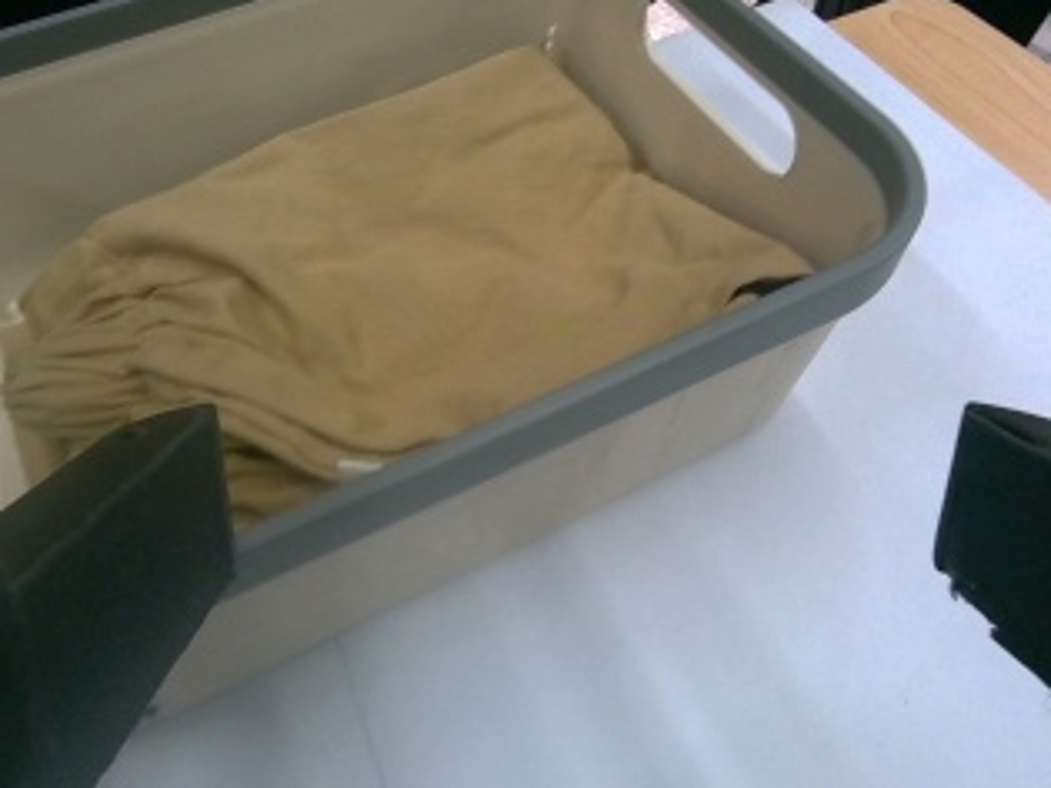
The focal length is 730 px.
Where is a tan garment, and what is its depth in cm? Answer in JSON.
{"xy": [435, 255], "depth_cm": 24.0}
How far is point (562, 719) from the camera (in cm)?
18.6
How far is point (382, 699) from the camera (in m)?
0.190
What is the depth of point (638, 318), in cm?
21.7
